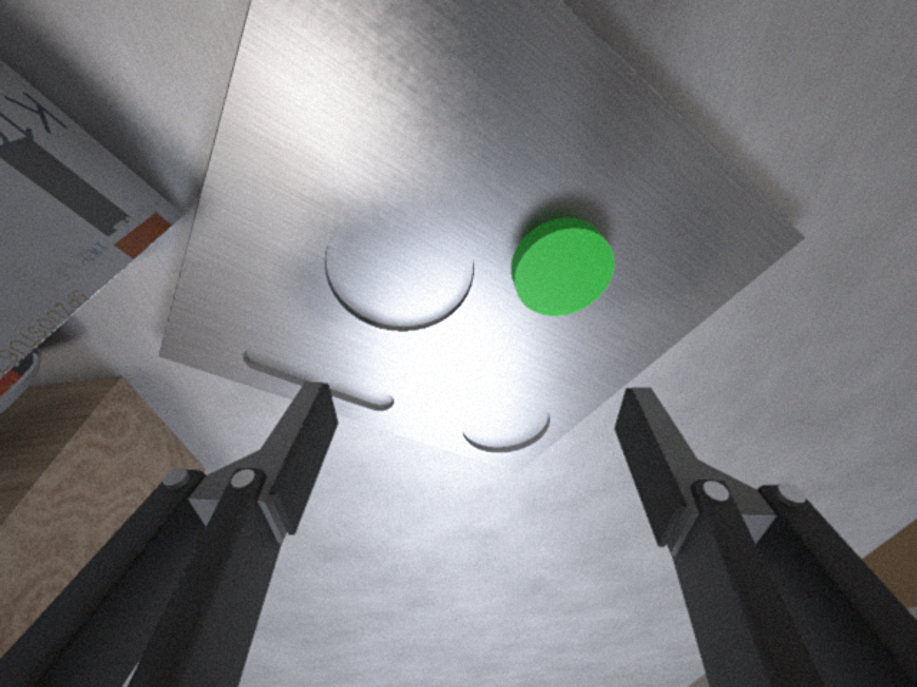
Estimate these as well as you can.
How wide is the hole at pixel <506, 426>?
about 5cm
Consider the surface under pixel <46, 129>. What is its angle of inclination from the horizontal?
about 90°
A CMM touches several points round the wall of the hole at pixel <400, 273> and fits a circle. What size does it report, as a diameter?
about 5cm
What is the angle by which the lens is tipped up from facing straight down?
about 40°
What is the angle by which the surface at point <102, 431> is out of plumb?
about 0°
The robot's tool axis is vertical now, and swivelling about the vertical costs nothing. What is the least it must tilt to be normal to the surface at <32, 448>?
about 90°
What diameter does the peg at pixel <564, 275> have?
about 4cm
